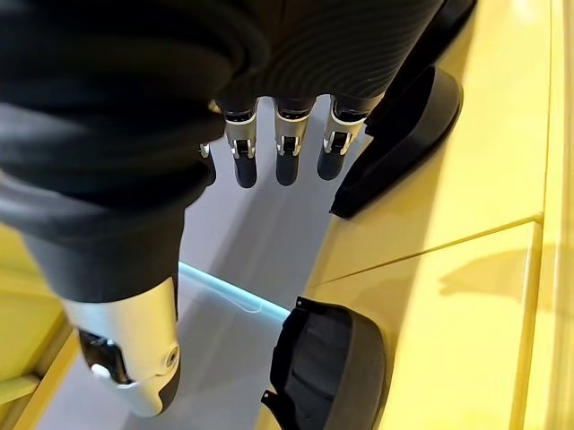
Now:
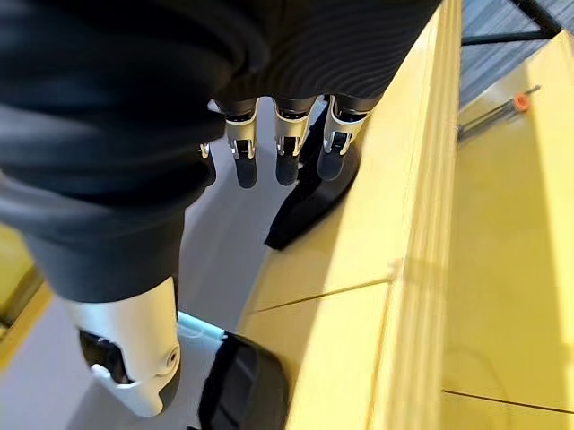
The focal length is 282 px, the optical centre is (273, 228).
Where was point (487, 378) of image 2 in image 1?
out of view
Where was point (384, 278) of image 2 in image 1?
[527, 217]
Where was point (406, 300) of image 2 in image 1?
[569, 239]
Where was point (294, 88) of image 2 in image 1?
on the gripper
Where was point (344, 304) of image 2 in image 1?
[463, 255]
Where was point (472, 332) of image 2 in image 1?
out of view
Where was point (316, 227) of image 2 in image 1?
[399, 186]
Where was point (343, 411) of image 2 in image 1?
[482, 372]
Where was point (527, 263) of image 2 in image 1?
out of view
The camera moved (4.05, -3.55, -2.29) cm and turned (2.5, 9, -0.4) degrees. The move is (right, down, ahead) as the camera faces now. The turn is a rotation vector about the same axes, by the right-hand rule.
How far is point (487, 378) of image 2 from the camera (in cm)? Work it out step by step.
Same point in image 1: out of view, so can't triangulate
Depth by eye: about 41.0 cm
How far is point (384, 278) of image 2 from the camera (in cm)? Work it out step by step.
Same point in image 1: (527, 217)
Lens distortion: small
With the camera's turn undone = (527, 217) rotated by (-2.5, -9, 0.4) degrees = (456, 231)
Parallax in x = 456 - 384 = 72 px
Pixels from centre = 456 - 273 = 183 px
Depth = (focal length * move right - pixels from centre * move ahead) / parallax = (282 * 4.05 - 183 * (-2.29)) / 72 = (1142.1 - (-419.07)) / 72 = 1561.17 / 72 = 21.7 cm
